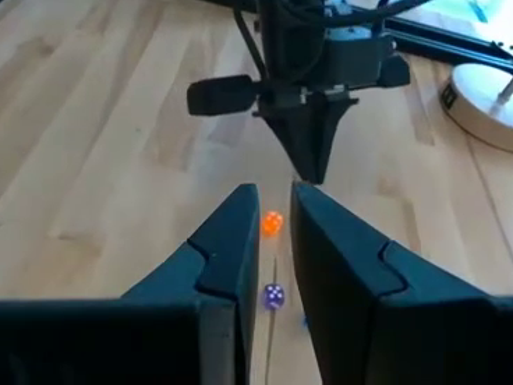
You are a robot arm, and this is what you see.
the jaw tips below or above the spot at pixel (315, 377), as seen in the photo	above
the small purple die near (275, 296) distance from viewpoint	33 centimeters
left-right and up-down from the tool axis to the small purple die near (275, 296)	right: 1 centimeter / down: 18 centimeters
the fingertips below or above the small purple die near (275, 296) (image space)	above
